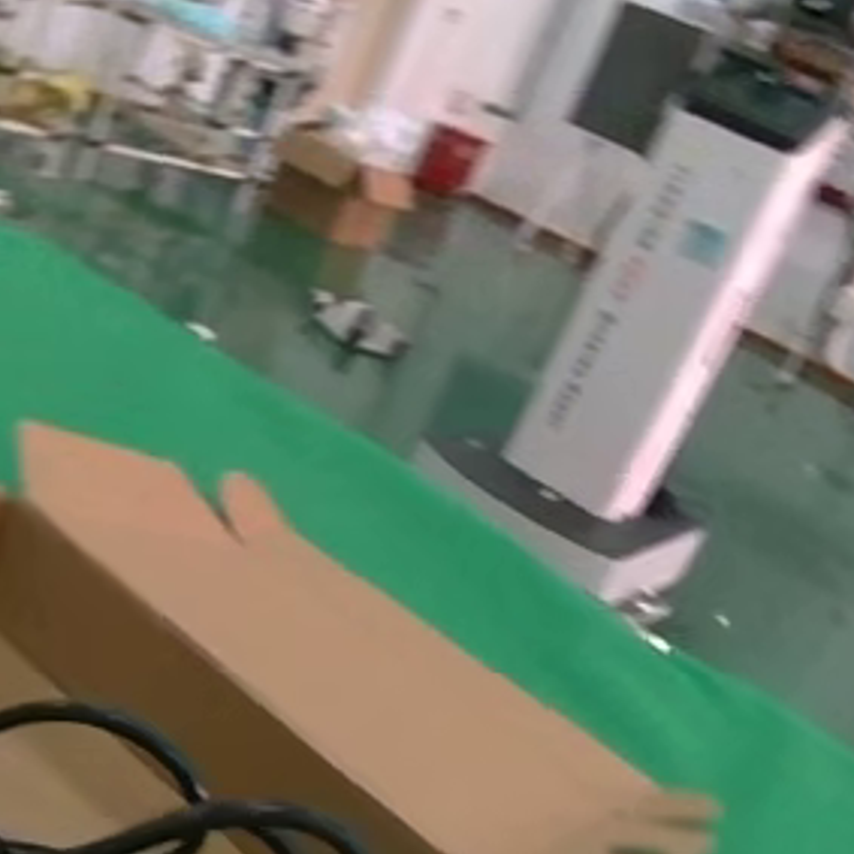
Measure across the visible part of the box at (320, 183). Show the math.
Real size: about 65.4 cm
Edge pixels: (279, 163), (395, 221)
Apparent size = sqrt((395 - 279)^2 + (221 - 163)^2) = 130 px
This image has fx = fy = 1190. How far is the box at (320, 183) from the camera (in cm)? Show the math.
Depth = focal length * real size / apparent size = 1190 * 65.4 / 130 = 598.7 cm
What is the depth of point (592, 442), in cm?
255.6
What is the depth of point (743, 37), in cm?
253.5
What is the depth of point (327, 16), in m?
6.226
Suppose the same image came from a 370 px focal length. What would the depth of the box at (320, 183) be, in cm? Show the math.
Depth = focal length * real size / apparent size = 370 * 65.4 / 130 = 186.1 cm
